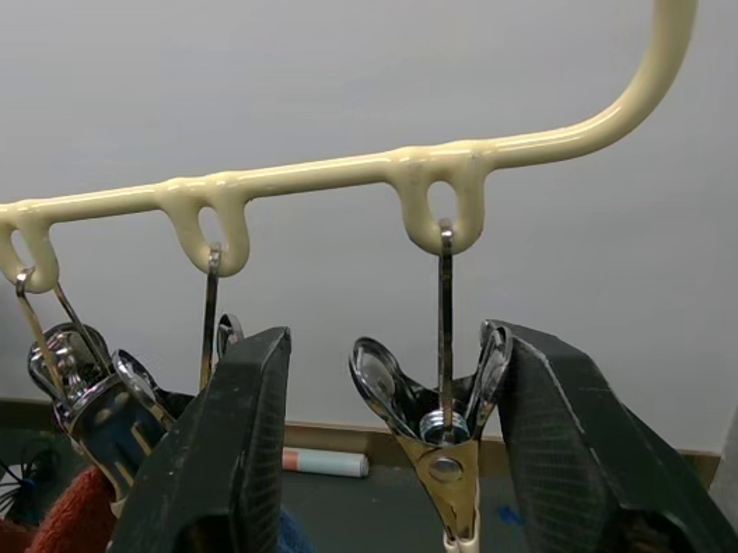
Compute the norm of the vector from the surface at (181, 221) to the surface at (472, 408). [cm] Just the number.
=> 7.5
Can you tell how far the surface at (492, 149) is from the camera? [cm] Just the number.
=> 10.9
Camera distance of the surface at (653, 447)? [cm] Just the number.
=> 6.7
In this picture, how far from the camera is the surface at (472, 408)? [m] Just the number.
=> 0.113
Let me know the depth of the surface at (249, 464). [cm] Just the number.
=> 6.5
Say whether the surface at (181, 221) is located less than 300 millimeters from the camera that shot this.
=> Yes
